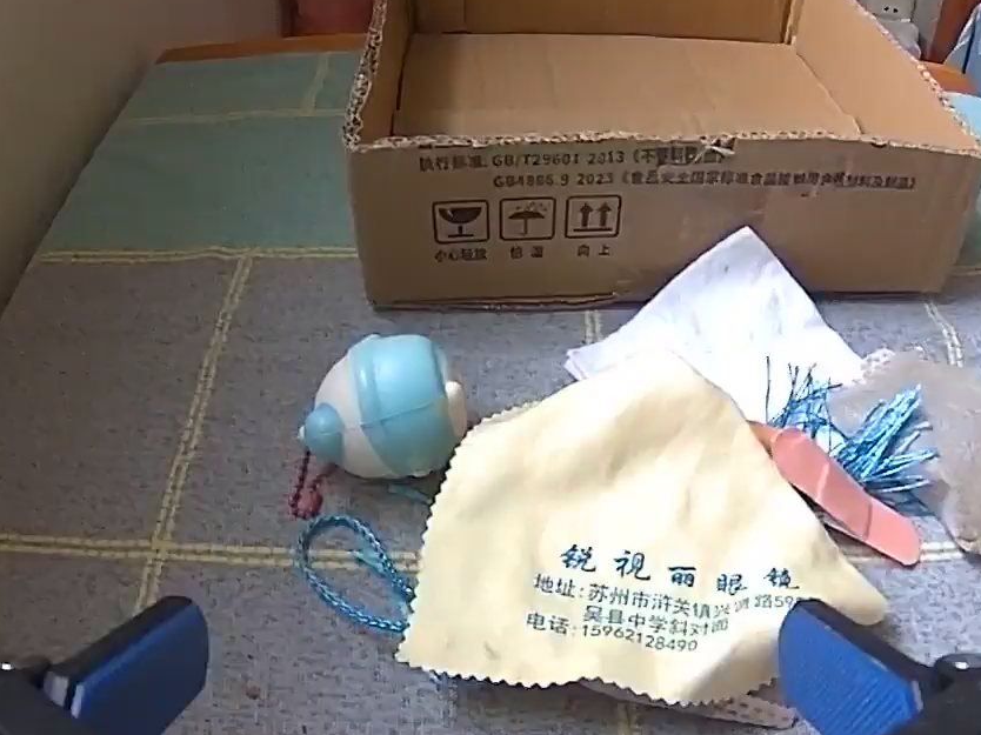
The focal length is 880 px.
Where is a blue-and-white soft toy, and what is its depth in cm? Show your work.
Location: (389, 407)
Edges: (360, 477), (427, 337)
Size in the image = sqrt((427 - 360)**2 + (477 - 337)**2) = 155 px
True size ~ 4.8 cm
Depth = focal length * true size / size in the image = 880 * 4.8 / 155 = 27.3 cm
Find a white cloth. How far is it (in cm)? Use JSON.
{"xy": [736, 316], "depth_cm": 32.8}
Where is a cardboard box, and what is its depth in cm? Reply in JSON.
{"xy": [520, 162], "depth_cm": 29.6}
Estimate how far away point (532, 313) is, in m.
0.346
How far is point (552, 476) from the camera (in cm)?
24.5
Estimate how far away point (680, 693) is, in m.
0.207
